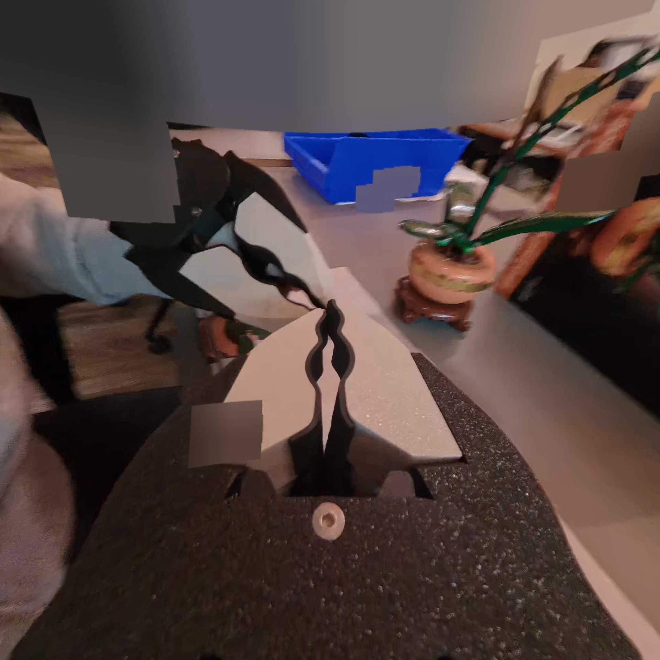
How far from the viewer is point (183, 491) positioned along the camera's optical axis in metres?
0.057

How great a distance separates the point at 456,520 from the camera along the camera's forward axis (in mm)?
49

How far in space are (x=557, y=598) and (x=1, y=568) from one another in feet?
0.805

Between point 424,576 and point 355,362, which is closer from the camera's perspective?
point 424,576

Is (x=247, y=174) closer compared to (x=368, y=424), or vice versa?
(x=368, y=424)

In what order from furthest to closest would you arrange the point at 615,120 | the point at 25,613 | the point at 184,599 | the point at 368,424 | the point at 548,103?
1. the point at 548,103
2. the point at 615,120
3. the point at 25,613
4. the point at 368,424
5. the point at 184,599

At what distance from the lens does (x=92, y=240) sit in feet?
0.680

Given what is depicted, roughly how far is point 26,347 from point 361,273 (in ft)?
1.317

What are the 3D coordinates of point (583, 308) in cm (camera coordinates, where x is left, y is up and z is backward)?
(-25.2, 2.1, -27.5)

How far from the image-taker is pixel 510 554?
0.045 meters

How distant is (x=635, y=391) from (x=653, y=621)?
17.9 cm

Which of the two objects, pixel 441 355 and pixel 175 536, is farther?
pixel 441 355

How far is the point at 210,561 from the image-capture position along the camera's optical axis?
0.045 meters

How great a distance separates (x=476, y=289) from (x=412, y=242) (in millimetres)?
202

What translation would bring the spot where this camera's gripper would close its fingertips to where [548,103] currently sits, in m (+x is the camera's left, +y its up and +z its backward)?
(-1.216, 1.248, -1.394)

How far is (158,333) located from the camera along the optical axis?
1098 millimetres

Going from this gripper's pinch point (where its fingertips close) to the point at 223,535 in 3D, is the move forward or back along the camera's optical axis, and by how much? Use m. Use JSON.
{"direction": "back", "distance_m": 0.096}

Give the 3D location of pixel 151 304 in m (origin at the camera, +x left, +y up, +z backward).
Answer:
(0.812, 0.118, -1.256)

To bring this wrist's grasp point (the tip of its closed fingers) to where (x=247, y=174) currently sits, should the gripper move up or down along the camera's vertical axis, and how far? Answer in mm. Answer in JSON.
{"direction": "up", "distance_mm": 81}

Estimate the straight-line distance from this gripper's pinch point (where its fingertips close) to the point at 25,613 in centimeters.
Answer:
23.7

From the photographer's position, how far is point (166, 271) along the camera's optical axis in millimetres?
153

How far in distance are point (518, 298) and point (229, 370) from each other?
361 millimetres

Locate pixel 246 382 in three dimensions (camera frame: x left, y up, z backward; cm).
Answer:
(2.5, -1.6, -8.3)

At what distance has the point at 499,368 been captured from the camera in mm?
264

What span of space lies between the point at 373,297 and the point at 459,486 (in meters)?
0.270

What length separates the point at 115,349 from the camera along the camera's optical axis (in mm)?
1062

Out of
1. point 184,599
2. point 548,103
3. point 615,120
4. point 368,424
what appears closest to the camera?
point 184,599
